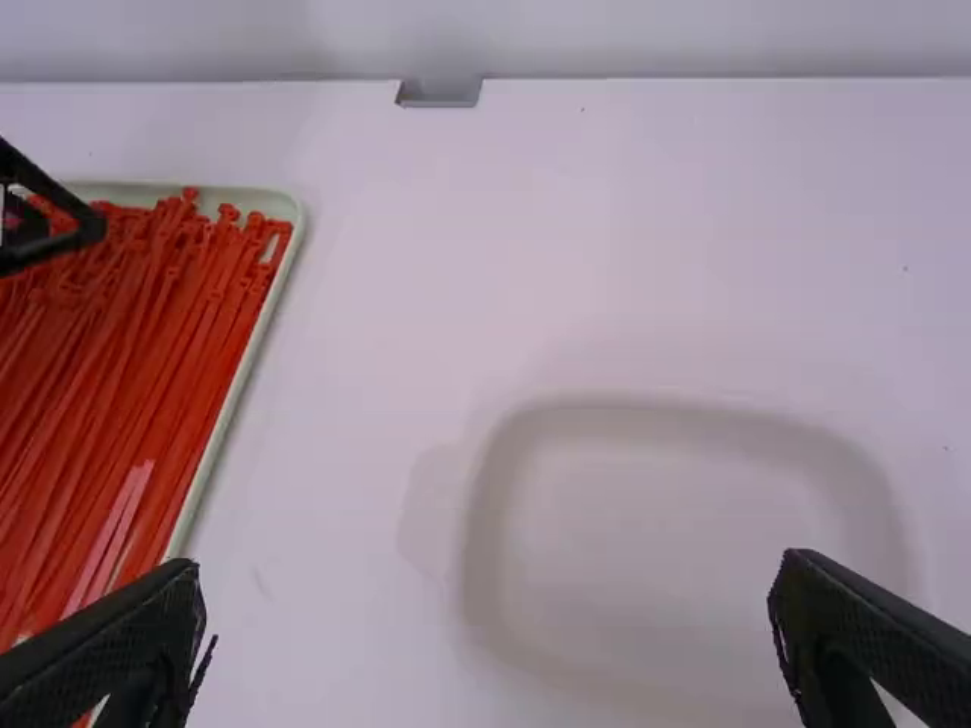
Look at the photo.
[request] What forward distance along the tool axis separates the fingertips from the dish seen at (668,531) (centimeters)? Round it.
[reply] 15 centimeters
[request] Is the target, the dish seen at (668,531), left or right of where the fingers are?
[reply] Right
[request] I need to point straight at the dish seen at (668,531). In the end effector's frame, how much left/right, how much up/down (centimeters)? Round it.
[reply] Right 9 centimeters and down 12 centimeters
